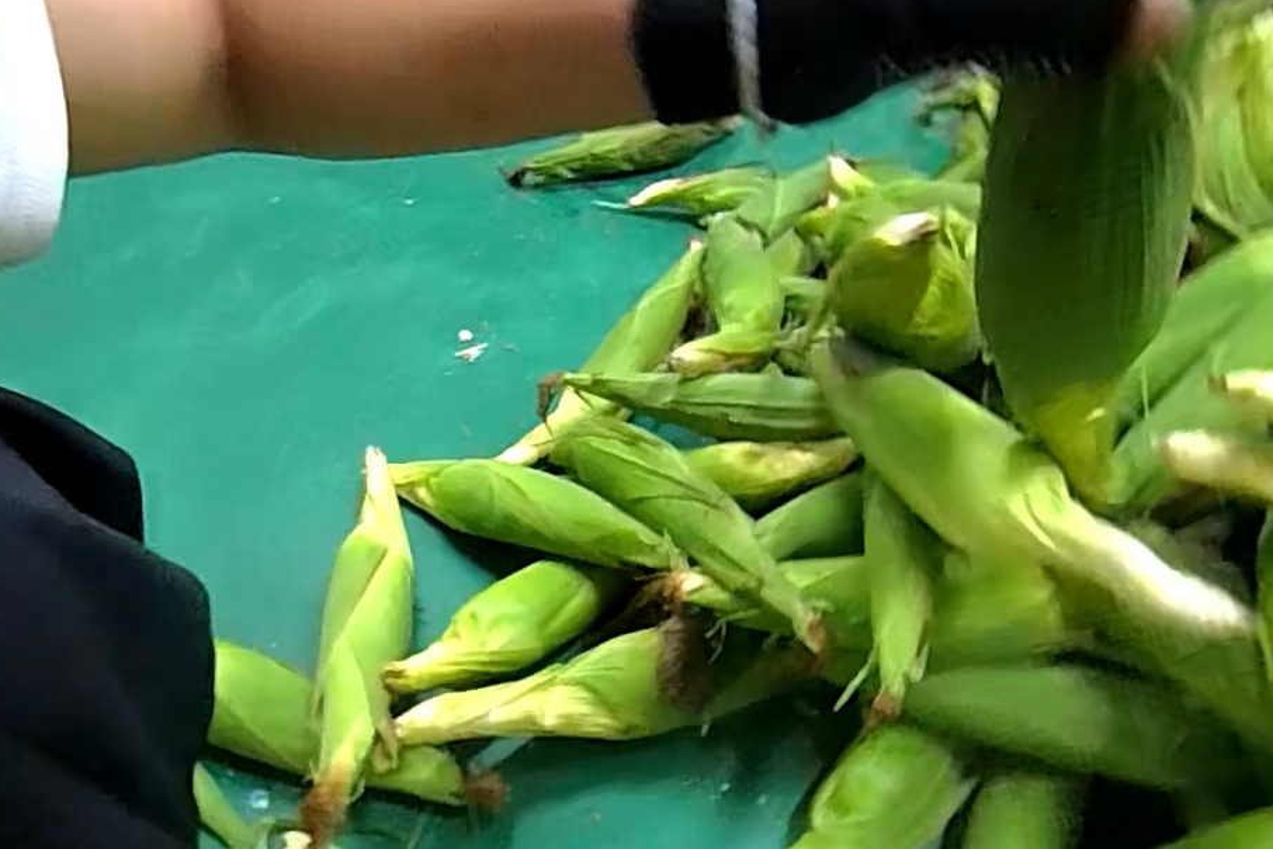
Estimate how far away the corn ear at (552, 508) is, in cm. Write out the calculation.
Edges: (392, 481), (676, 549)
True size ≈ 23.8 cm
Apparent size = √((676 − 392)² + (549 − 481)²) = 292 px
Focal length ≈ 840 px
Distance = focal length × true size / apparent size = 840 × 23.8 / 292 = 68.5 cm
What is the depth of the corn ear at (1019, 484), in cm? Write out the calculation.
Edges: (821, 340), (1217, 640)
True size ≈ 27.7 cm
Apparent size = √((1217 − 821)² + (640 − 340)²) = 497 px
Distance = focal length × true size / apparent size = 840 × 27.7 / 497 = 46.8 cm
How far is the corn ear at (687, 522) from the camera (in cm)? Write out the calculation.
Edges: (558, 436), (826, 636)
True size ≈ 24.1 cm
Apparent size = √((826 − 558)² + (636 − 436)²) = 334 px
Distance = focal length × true size / apparent size = 840 × 24.1 / 334 = 60.6 cm
